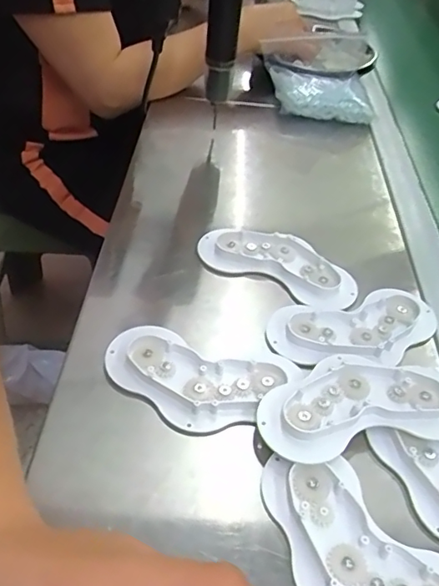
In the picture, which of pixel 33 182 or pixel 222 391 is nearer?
pixel 222 391

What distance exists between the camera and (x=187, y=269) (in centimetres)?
47.8

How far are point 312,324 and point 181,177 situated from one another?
276 millimetres

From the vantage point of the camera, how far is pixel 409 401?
371mm

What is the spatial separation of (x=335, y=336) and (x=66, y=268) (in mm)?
1047

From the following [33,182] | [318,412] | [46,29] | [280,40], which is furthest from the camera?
[33,182]

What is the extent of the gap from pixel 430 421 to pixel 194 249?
25.7 centimetres

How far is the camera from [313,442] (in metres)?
0.339

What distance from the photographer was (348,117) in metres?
0.682

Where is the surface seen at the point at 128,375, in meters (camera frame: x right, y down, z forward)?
(-0.067, 0.060, 0.382)

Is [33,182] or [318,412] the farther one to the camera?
[33,182]

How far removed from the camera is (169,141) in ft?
2.162

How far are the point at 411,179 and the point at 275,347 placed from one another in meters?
0.334

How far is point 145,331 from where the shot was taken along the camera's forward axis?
410 mm

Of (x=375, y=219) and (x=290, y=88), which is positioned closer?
(x=375, y=219)

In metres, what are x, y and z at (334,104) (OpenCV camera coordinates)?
(0.149, -0.244, 0.683)

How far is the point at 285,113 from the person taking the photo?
27.64 inches

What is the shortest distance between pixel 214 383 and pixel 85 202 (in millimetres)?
505

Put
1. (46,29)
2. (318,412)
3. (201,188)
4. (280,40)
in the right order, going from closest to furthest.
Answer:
(318,412) → (201,188) → (46,29) → (280,40)

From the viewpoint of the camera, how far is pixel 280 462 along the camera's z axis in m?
0.337

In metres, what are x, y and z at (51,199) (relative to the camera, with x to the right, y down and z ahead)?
(-0.263, -0.147, 0.826)

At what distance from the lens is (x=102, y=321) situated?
0.432m

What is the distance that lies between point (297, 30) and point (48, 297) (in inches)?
35.31
